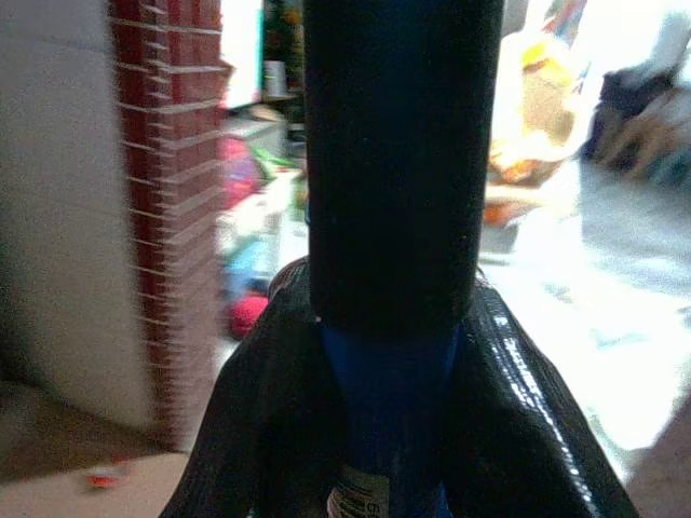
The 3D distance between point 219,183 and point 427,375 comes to 77.9 cm.
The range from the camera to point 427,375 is 6.2 cm.
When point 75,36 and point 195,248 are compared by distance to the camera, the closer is point 75,36.
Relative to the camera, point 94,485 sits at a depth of 81.2 cm.
